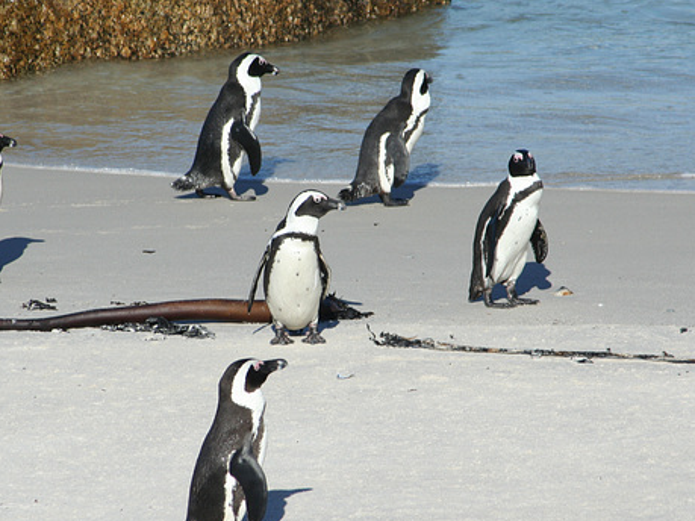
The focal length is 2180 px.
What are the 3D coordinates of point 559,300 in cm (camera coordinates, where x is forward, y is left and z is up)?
(982, -95, -18)

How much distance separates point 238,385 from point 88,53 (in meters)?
21.4

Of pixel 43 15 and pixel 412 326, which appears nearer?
pixel 412 326

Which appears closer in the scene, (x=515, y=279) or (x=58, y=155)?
(x=515, y=279)

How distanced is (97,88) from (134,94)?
84 cm

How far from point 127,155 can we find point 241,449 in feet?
41.1

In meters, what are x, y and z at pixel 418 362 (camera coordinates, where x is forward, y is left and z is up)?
(7.54, -0.25, -0.35)

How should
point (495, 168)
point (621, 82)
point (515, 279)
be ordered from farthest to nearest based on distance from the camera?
point (621, 82)
point (495, 168)
point (515, 279)

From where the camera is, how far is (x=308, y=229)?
8.63 metres

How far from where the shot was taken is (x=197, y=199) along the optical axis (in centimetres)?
1518

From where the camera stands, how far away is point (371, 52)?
93.9ft

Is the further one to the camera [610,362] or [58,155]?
[58,155]

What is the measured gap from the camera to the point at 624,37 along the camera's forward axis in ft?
96.9

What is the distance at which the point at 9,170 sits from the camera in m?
16.2

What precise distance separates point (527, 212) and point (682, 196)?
15.9 ft

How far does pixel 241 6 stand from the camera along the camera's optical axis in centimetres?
2848

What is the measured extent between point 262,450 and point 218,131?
10182 mm

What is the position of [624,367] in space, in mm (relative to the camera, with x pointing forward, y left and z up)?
(7350, -932, -359)

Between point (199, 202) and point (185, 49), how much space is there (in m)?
12.9

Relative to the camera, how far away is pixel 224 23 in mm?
28179

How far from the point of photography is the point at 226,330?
350 inches

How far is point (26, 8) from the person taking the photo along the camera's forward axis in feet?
81.4

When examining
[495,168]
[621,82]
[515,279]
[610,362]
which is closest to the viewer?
[610,362]
